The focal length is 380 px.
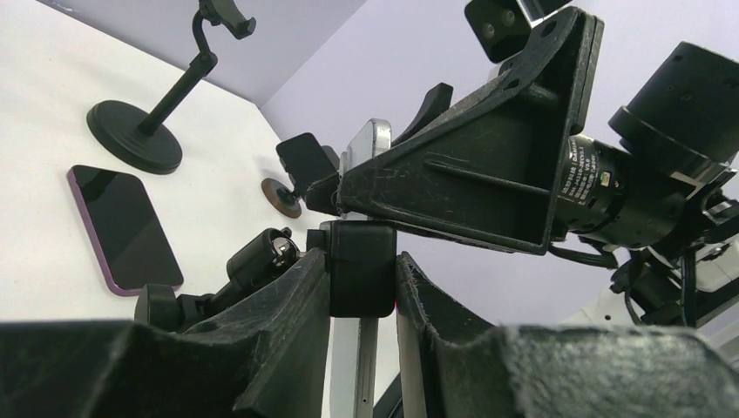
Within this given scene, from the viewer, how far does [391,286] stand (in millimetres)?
101

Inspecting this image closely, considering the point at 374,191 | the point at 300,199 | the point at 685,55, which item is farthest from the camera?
the point at 300,199

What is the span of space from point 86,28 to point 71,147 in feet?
0.97

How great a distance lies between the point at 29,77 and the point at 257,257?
0.42m

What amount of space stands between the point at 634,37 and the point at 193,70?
748 mm

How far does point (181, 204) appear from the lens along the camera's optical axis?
0.47m

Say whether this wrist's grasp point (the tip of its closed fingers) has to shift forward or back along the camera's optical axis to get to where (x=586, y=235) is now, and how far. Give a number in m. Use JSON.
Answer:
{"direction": "forward", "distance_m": 0.071}

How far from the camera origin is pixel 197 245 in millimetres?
439

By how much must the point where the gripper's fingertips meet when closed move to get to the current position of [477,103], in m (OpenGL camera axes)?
(0.046, 0.061, -0.004)

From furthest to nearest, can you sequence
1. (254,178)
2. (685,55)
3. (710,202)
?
(254,178), (710,202), (685,55)

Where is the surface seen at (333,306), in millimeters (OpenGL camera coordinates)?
(-11, -24, -99)

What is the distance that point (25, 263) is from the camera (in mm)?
278

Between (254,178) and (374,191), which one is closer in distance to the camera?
(374,191)

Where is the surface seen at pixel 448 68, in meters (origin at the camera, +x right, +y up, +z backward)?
(0.163, 0.322, -0.836)

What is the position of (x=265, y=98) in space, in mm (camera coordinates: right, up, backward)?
(-283, 296, -973)

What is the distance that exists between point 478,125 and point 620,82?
71.2cm

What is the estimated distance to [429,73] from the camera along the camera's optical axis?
850 millimetres

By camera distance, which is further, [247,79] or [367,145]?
[247,79]

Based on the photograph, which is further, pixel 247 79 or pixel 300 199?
pixel 247 79

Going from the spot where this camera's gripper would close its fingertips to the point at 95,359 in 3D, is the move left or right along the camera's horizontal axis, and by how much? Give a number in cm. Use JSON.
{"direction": "left", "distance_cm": 1.9}

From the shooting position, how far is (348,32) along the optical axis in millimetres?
919

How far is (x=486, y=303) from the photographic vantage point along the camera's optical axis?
2.593 ft

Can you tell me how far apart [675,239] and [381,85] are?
2.443ft

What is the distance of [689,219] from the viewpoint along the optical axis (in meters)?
0.23

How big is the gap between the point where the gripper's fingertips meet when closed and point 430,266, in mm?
702

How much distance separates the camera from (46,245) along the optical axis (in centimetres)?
29.9

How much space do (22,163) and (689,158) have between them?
0.49 m
